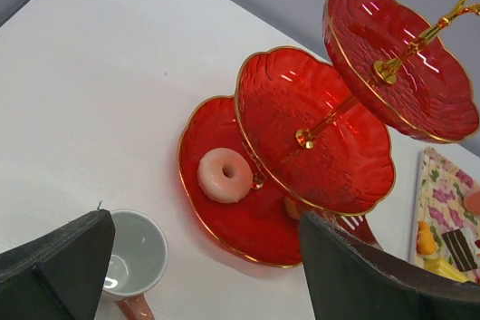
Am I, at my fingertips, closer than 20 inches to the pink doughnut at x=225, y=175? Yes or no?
yes

